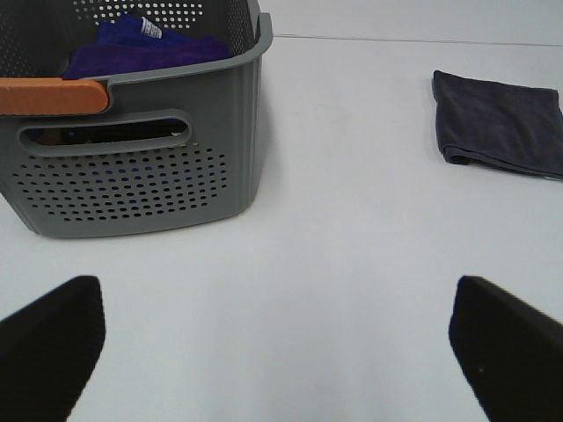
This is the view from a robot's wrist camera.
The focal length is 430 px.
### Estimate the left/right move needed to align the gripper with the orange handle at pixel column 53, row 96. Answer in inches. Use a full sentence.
The horizontal offset in the image from the tool tip to the orange handle at pixel column 53, row 96 is 4.9in to the left.

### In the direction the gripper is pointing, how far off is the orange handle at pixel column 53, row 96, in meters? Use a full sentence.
For the fingertips to be even with the orange handle at pixel column 53, row 96, the arm must advance 0.149m.

